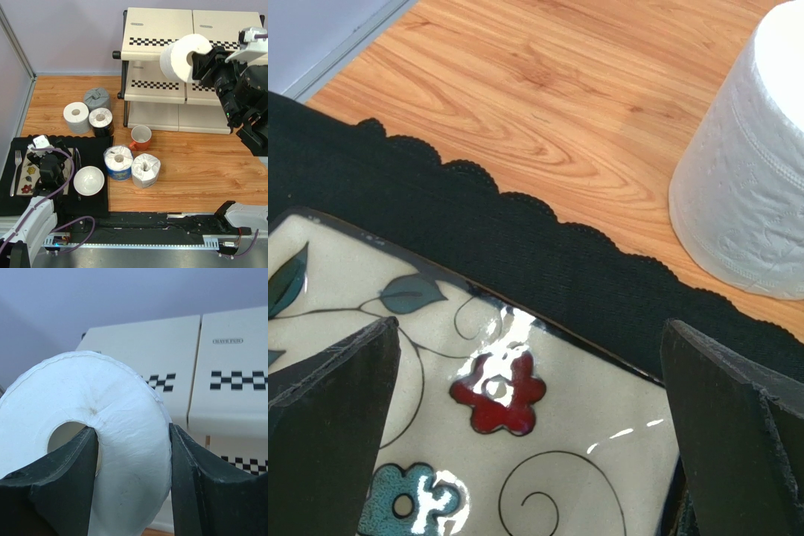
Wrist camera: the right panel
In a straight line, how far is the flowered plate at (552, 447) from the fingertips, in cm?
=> ~7.2 cm
